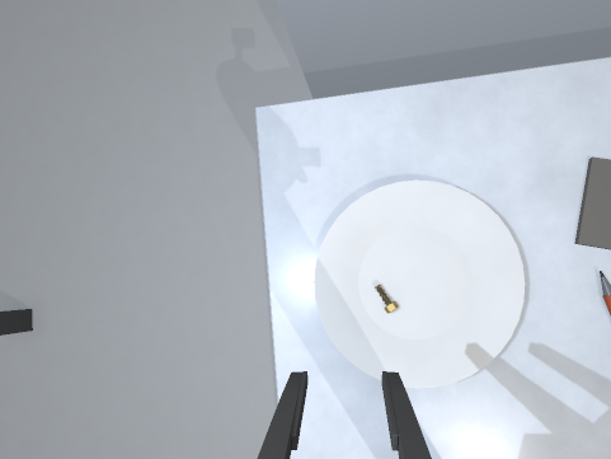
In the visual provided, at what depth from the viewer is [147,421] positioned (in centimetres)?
128.4

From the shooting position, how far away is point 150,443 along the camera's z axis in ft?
4.172

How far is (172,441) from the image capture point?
4.120 ft

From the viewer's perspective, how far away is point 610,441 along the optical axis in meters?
0.309

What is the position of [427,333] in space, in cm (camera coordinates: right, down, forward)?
(12.9, 11.0, 35.8)

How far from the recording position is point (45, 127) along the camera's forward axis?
153.1cm

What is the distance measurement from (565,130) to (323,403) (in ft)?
1.280

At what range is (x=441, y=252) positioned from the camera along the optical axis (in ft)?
1.203

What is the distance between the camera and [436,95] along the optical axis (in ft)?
1.296

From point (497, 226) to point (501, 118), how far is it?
0.400ft

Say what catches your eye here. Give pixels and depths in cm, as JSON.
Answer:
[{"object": "plate", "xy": [428, 279], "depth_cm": 36.6}, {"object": "bolt", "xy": [386, 300], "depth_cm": 36.3}]

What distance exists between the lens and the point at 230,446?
3.968ft

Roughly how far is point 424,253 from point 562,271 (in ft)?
0.464

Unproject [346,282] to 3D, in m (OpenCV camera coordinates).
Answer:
(0.045, 0.058, 0.379)

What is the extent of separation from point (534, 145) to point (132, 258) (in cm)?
134.9
